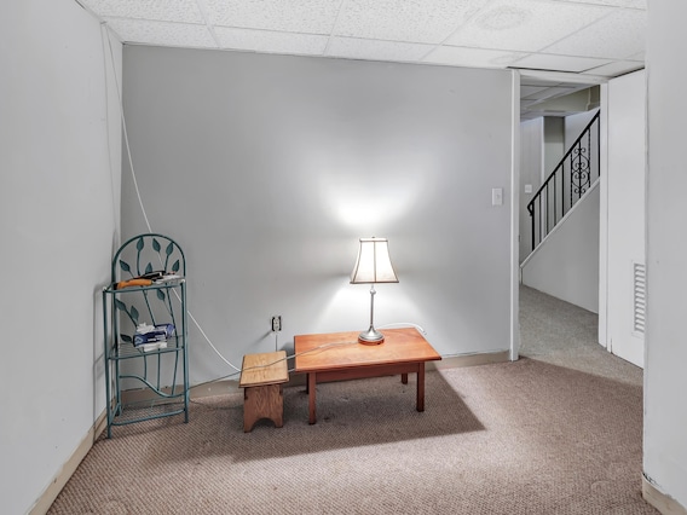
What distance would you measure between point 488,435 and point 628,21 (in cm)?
243

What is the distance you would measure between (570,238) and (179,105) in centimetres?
476

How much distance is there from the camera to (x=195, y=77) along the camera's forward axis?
2.47 metres

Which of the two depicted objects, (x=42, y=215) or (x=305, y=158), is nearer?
(x=42, y=215)

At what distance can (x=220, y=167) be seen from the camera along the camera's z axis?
254 centimetres

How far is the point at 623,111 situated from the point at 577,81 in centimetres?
43

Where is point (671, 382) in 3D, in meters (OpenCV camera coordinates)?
(1.32, 0.50, 1.56)

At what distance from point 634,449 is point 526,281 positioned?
4222mm

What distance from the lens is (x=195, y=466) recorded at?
6.23 feet

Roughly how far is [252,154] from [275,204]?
14.4 inches

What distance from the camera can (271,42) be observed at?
2.39 m

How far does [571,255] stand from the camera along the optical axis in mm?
4964

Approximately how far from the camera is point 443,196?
9.60 ft

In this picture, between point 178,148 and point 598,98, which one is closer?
point 178,148

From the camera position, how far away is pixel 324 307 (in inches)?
109

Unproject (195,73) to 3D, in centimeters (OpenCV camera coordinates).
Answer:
(-95, -118, 247)

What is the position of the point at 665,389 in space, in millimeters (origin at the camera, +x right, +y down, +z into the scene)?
(1316, 541, 1585)

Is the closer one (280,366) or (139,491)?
(139,491)

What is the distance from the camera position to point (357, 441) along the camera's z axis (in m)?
2.09

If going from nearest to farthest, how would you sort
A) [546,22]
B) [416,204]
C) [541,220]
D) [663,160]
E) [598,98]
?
[663,160] → [546,22] → [416,204] → [598,98] → [541,220]

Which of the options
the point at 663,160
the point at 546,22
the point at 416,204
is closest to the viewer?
the point at 663,160

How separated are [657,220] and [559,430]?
1262 millimetres

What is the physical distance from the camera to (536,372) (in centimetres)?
293
